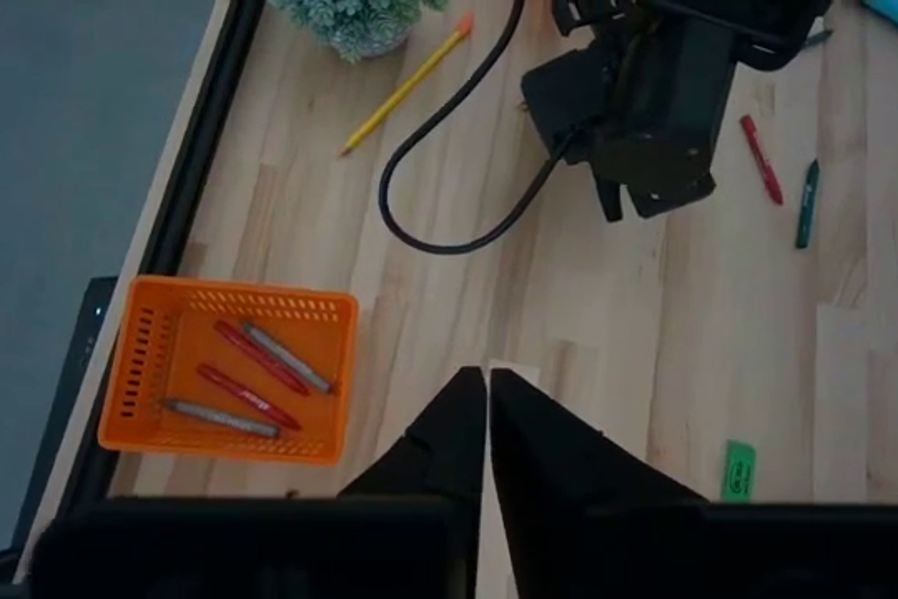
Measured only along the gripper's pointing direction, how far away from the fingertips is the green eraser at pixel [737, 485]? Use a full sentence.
Along where the gripper points, the separation between its tips and the green eraser at pixel [737, 485] is 25.0 cm.
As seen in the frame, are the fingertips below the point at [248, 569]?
No.
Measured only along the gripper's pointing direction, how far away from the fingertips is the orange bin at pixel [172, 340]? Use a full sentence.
Along where the gripper points, the separation between its tips and the orange bin at pixel [172, 340] is 26.5 cm.
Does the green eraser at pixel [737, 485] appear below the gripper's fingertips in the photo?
Yes.
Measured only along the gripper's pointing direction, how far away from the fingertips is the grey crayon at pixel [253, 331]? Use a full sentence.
Along where the gripper points, the separation between its tips and the grey crayon at pixel [253, 331] is 27.4 cm.
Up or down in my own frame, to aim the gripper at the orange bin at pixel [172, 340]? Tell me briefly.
The gripper should go down.
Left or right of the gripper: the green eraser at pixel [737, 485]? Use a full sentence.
To center on the green eraser at pixel [737, 485], the arm must translate right.
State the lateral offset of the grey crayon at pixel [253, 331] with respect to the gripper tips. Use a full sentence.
I need to move sideways to line up with the grey crayon at pixel [253, 331], and the move is 15.6 cm to the left.
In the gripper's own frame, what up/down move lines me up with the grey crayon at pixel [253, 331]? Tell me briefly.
Shift 10.1 cm down.
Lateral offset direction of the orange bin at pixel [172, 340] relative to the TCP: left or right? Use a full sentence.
Horizontally, the orange bin at pixel [172, 340] is offset from the gripper to the left.
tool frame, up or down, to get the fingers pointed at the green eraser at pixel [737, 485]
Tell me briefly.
The gripper should go down.
